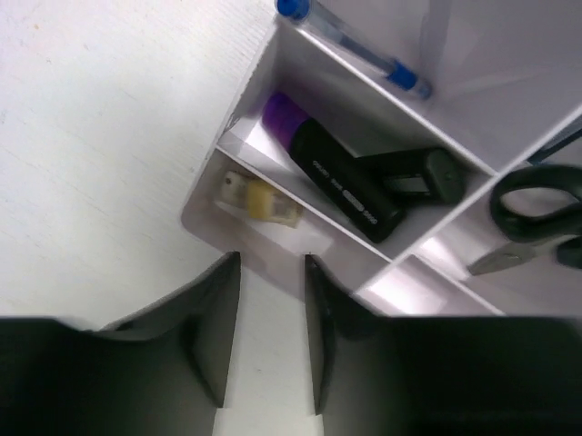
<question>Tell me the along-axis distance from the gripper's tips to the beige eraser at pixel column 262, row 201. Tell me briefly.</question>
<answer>6.6 cm ahead.</answer>
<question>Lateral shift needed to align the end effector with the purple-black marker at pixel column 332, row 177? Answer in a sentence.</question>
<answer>I'd say 3.0 cm to the right.</answer>
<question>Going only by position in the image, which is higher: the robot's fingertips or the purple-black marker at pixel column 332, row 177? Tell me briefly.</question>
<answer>The purple-black marker at pixel column 332, row 177 is higher in the image.</answer>
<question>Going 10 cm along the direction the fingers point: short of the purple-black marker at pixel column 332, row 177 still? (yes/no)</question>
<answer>no</answer>
